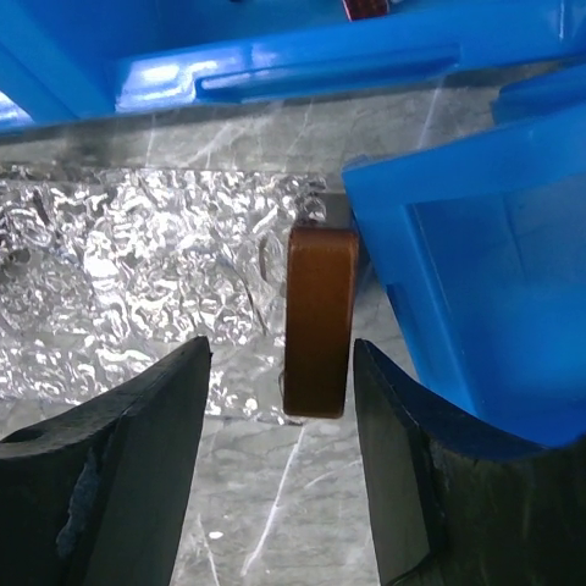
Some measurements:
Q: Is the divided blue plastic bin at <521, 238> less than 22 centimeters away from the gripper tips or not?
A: Yes.
